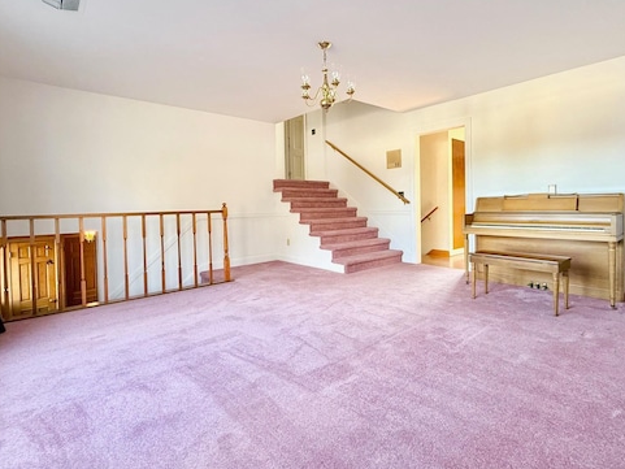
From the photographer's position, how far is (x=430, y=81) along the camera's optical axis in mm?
3871

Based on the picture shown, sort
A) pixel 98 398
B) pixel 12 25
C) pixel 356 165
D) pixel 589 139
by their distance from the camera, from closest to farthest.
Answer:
pixel 98 398 → pixel 12 25 → pixel 589 139 → pixel 356 165

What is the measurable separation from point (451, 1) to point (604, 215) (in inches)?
94.0

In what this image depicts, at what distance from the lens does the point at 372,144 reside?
601 centimetres

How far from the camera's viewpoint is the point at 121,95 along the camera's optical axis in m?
4.75

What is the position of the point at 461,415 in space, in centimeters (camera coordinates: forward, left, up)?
(160, -71, -84)

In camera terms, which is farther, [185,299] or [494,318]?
[185,299]

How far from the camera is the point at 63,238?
4610mm

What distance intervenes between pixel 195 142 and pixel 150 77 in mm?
1536

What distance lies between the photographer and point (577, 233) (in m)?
3.05

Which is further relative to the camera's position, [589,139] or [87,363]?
[589,139]

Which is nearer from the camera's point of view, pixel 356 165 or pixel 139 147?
pixel 139 147

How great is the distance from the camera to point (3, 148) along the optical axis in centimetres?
421

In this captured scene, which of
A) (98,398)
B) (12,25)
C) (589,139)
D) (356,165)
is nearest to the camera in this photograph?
(98,398)

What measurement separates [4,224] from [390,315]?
3465mm

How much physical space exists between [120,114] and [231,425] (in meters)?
4.69

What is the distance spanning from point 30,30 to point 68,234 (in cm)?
249

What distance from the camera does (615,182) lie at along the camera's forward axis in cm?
331

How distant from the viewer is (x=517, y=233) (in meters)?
3.52

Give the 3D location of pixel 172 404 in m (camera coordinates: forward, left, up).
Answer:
(1.85, 0.69, -0.85)

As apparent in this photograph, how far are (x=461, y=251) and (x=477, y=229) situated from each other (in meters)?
3.02

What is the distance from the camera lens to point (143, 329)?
9.87 feet

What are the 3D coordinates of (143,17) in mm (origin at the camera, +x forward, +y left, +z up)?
(2677, 1311, 1713)
